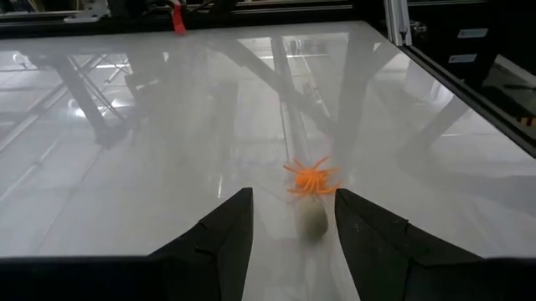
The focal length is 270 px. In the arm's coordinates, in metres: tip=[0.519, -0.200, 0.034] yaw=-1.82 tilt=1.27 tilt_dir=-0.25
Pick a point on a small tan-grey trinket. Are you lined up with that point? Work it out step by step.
Small tan-grey trinket: at (311, 219)
Spot straight below the gripper: (291, 246)
Gap right in the picture ≈ 0.012 m
Gap up in the picture ≈ 0.015 m
Picture right, in the arm's axes = (cos(yaw), sin(yaw)) = (cos(-1.82), sin(-1.82)) = (-0.247, -0.969)
Picture up, in the arm's axes = (-sin(yaw), cos(yaw)) = (0.969, -0.247)
Move = gap right * picture right + gap up * picture up = 0.012 * (-0.247, -0.969) + 0.015 * (0.969, -0.247) = (0.012, -0.015) m
Goal = tip + move = (0.519, -0.200) + (0.012, -0.015) = (0.531, -0.215) m
Distance to move = sqrt(0.012^2 + (-0.015)^2) = 0.019 m
Lined up (within 0.02 m)? 0.019 < 0.02, so yes
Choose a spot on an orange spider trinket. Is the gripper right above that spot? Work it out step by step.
Orange spider trinket: at (311, 177)
Spot straight below the gripper: (291, 246)
Gap right in the picture ≈ 0.015 m
Gap up in the picture ≈ 0.045 m
Picture right, in the arm's axes = (cos(yaw), sin(yaw)) = (cos(-1.82), sin(-1.82)) = (-0.247, -0.969)
Picture up, in the arm's axes = (-sin(yaw), cos(yaw)) = (0.969, -0.247)
Move = gap right * picture right + gap up * picture up = 0.015 * (-0.247, -0.969) + 0.045 * (0.969, -0.247) = (0.040, -0.026) m
Goal = tip + move = (0.519, -0.200) + (0.040, -0.026) = (0.559, -0.226) m
Distance to move = sqrt(0.040^2 + (-0.026)^2) = 0.048 m
Lined up (within 0.02 m)? 0.048 >= 0.02, so no
